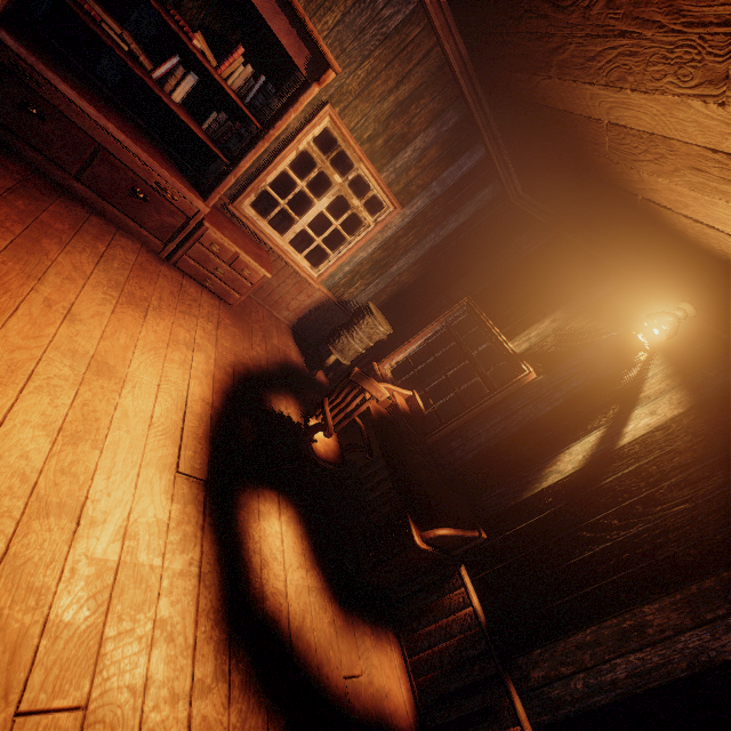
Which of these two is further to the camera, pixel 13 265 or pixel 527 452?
pixel 527 452

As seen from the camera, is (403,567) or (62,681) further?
(403,567)

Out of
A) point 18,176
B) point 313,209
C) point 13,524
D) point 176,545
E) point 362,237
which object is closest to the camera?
point 13,524

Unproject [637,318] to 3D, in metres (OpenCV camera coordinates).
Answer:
(2.67, -0.47, 3.59)

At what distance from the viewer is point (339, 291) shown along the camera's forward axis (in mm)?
5754

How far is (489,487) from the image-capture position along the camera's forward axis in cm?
365

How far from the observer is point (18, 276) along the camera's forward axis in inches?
100.0

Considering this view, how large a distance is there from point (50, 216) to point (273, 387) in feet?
8.34

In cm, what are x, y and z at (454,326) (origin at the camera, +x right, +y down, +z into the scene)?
(123, -55, 507)

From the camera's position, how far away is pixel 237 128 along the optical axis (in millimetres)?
3834

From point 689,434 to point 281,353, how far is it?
440 cm

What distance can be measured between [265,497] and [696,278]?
4164 millimetres

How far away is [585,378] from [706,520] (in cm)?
142

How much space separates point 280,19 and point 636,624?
558 cm

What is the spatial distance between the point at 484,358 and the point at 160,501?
1273cm

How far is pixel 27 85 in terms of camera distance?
9.92 feet

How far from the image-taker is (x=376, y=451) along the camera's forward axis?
460 cm

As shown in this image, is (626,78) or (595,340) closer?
(626,78)

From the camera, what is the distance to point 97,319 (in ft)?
9.41

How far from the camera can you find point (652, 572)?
2.66m

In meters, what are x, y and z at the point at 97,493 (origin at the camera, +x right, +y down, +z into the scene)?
(-1.54, 0.74, 2.10)

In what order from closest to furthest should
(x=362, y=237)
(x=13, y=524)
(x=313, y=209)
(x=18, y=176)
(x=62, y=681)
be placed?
1. (x=62, y=681)
2. (x=13, y=524)
3. (x=18, y=176)
4. (x=313, y=209)
5. (x=362, y=237)

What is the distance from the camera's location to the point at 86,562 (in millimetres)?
1865
